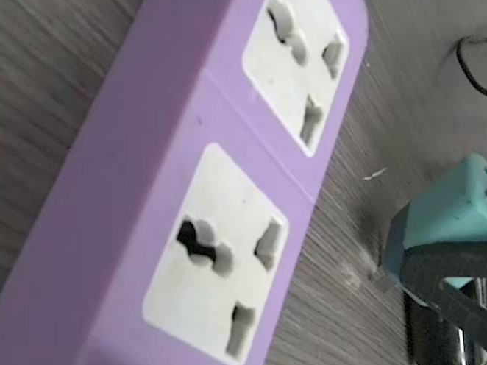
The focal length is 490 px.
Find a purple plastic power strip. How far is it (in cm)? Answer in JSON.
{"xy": [69, 342], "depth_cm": 7.8}
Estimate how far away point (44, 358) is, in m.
0.080
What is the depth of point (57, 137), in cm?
10.2
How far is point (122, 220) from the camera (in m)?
0.084
